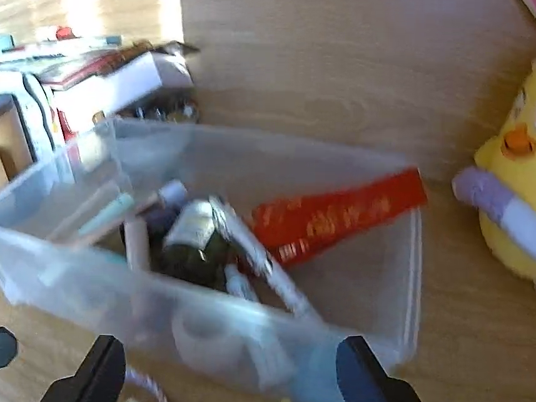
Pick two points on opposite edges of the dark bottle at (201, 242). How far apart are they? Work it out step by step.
Physical size ≈ 3.9 cm
Edges: (167, 234), (229, 249)
Size in pixels = √((229 − 167)² + (249 − 234)²) = 64 px
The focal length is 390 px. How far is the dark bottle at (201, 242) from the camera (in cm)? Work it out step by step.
Distance = focal length × physical size ÷ size in pixels = 390 × 3.9 ÷ 64 = 23.8 cm
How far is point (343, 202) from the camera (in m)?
0.24
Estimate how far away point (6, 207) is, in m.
0.23
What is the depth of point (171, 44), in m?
0.34
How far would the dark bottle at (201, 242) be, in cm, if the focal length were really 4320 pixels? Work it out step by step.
Distance = focal length × physical size ÷ size in pixels = 4320 × 3.9 ÷ 64 = 263.2 cm
